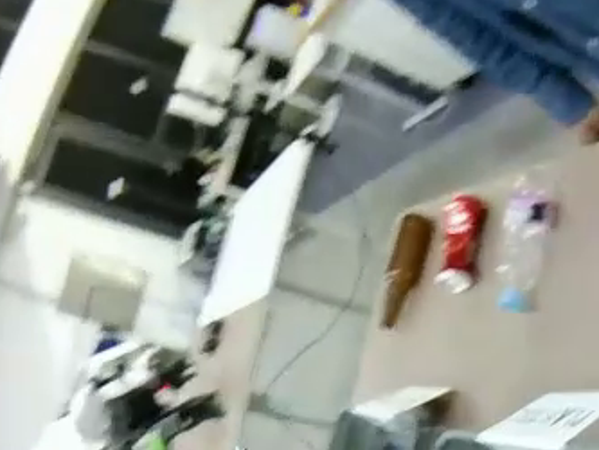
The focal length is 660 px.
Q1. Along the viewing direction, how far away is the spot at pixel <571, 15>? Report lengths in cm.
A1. 55.5

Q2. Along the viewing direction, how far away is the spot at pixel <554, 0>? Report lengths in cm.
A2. 54.5

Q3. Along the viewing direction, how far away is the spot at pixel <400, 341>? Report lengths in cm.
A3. 93.7

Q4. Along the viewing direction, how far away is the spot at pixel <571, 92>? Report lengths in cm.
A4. 69.5

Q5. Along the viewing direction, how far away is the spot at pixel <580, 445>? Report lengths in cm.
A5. 44.5

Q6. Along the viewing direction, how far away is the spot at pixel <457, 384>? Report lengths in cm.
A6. 75.7

